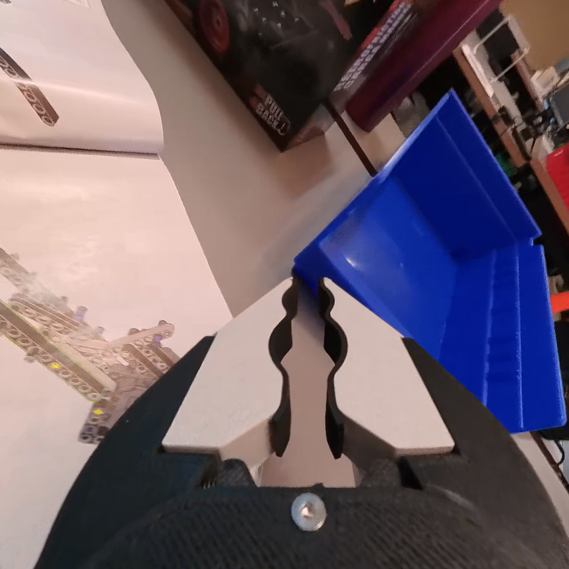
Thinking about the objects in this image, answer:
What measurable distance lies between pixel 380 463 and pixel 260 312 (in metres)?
0.063

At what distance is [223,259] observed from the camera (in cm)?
20.4

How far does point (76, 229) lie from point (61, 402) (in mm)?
84

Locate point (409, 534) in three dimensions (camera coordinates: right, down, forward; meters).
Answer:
(0.020, 0.040, 0.042)

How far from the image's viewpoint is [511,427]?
198 mm

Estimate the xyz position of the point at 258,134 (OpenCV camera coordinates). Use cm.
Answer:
(-2.1, -13.1, 27.6)

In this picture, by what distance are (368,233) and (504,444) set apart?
27.0cm

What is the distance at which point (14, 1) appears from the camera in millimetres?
189

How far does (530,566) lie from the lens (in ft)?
0.124

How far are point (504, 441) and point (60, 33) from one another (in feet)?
0.927

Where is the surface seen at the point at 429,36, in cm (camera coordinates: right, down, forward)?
(15.2, -25.5, 31.4)

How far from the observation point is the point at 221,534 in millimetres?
45

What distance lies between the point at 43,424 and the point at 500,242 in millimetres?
480

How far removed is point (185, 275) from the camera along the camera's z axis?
0.603ft

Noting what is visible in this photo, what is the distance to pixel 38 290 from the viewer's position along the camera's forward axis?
142 mm

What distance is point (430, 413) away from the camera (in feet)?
0.214

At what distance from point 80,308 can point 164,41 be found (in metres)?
0.224

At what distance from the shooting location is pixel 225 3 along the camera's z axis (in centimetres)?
24.3
